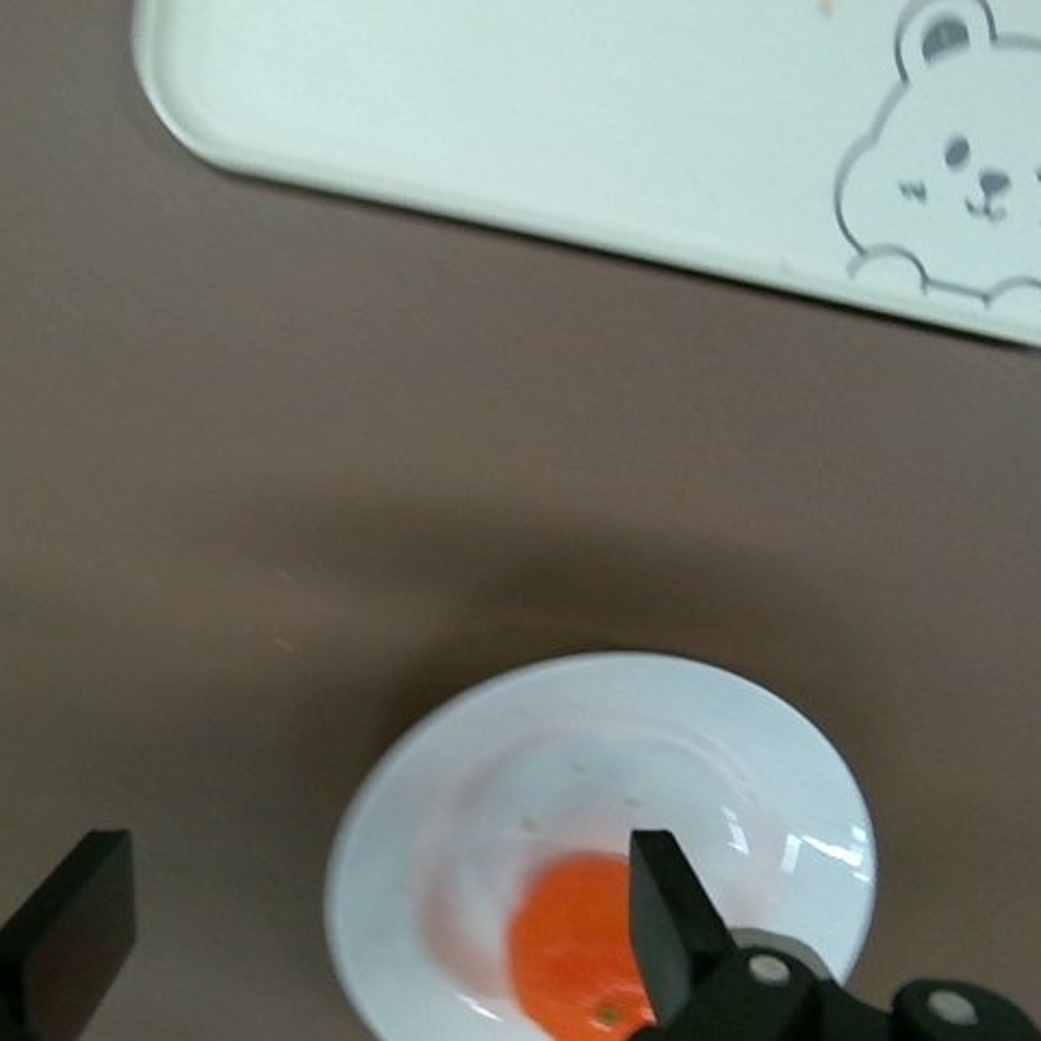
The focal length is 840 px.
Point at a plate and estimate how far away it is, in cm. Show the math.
Position in the image: (567, 753)
Edges: (325, 894), (857, 788)
Size in pixels = √((857 − 325)² + (894 − 788)²) = 542 px
Actual size ≈ 21.7 cm
Depth = focal length × actual size / size in pixels = 840 × 21.7 / 542 = 33.6 cm
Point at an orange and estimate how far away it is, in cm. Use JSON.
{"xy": [575, 977], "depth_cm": 32.6}
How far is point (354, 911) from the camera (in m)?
0.349
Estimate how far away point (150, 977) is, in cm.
38.4
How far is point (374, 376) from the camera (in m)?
0.320
